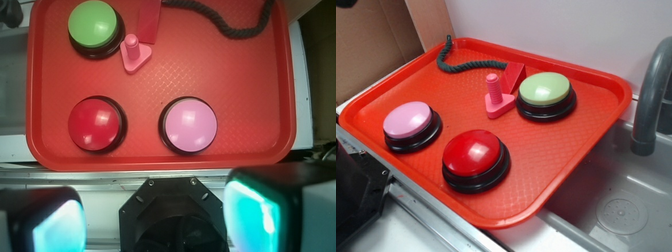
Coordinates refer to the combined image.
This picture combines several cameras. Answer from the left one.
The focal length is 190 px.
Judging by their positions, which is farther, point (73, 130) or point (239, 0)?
point (239, 0)

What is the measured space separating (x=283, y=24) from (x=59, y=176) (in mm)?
432

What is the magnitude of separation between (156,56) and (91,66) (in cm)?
10.3

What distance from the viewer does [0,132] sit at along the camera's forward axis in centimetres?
27.2

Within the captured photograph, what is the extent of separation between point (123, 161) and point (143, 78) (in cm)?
13.0

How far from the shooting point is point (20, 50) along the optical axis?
0.922ft

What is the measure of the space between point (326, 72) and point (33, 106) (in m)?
0.463

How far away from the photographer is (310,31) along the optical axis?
31.0 cm

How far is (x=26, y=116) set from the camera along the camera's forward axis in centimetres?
26.4

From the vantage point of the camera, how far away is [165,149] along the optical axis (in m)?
0.290

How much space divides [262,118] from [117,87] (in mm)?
233

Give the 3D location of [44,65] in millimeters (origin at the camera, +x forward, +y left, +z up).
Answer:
(282, 195, 96)

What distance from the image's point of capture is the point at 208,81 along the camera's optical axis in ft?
0.983

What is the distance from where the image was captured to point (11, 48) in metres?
0.280

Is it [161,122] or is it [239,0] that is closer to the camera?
[161,122]

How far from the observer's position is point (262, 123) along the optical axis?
30.3 centimetres

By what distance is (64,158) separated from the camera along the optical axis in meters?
0.276

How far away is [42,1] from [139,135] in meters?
0.270

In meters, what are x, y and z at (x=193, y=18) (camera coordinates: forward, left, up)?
(0.304, -0.042, 0.173)

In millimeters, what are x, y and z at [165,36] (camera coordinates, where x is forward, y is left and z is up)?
(298, 4, 142)

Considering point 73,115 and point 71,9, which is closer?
point 73,115
